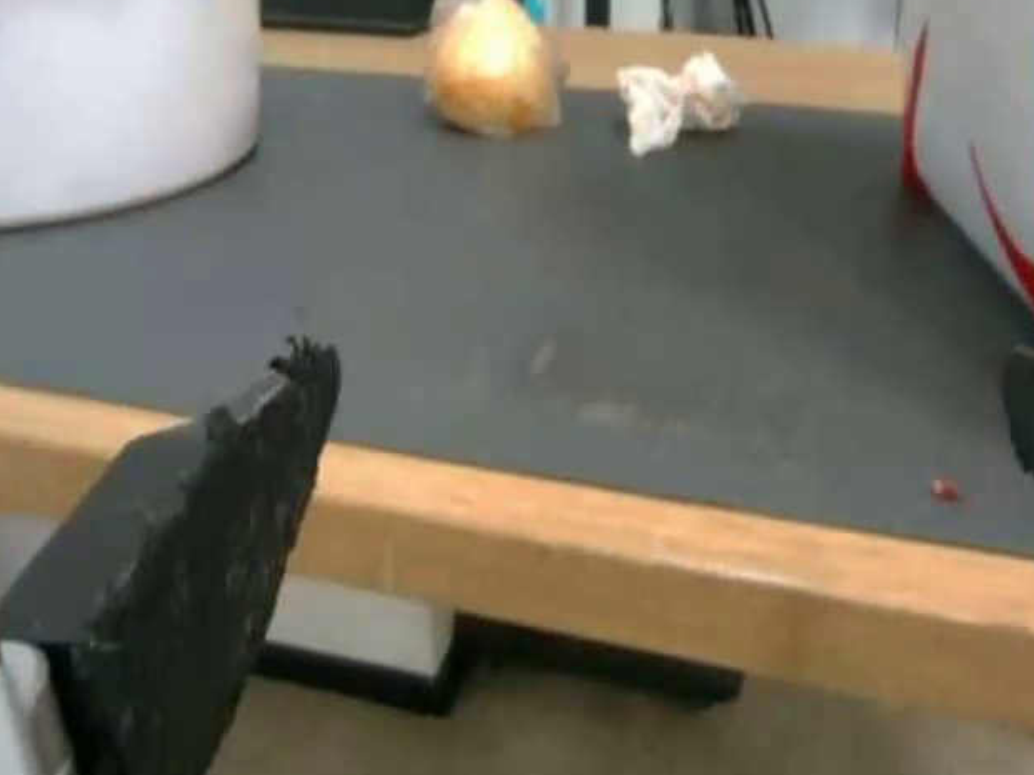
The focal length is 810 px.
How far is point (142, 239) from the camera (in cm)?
35.7
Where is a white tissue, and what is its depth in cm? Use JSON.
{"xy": [702, 100], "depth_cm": 49.2}
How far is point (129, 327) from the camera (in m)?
0.302
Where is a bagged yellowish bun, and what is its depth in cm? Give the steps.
Position in the image: (491, 70)
Edge pixels: (431, 55), (556, 61)
Apparent size = √((556 − 431)² + (61 − 55)²) = 125 px
Physical size ≈ 7.4 cm
Distance from the camera = focal length × physical size ÷ apparent size = 810 × 7.4 ÷ 125 = 48.0 cm
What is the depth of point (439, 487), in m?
0.228
